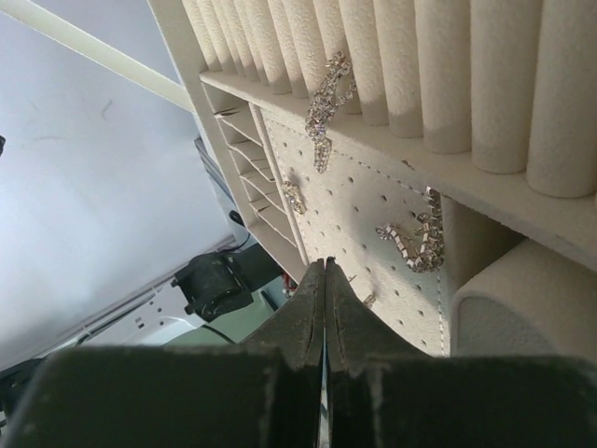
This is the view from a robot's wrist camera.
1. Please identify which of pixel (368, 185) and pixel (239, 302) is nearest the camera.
Pixel (368, 185)
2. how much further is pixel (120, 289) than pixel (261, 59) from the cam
About 76.5 cm
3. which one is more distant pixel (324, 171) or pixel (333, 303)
Pixel (324, 171)
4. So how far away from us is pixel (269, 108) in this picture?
About 15.0 cm
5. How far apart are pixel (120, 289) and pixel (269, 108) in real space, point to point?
About 87.3 cm
